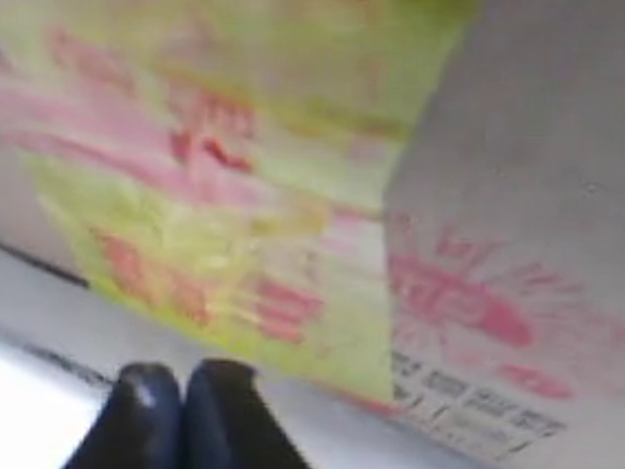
which one closer to camera, the surface at (150, 274) or the surface at (494, 128)?
=> The nearer one is the surface at (494, 128).
How far is the surface at (45, 34) from me, looking through this camera? (in mm)
=> 117 millimeters, roughly.
In this image, which is closer: the surface at (584, 159) or the surface at (240, 351)?
=> The closer one is the surface at (584, 159).
How far off is the surface at (284, 78) from whoever took this picture? (in mm)
=> Approximately 107 millimeters.
From where this photo was taken, how far away is the surface at (91, 260)? (in mm)
=> That's 228 millimeters.
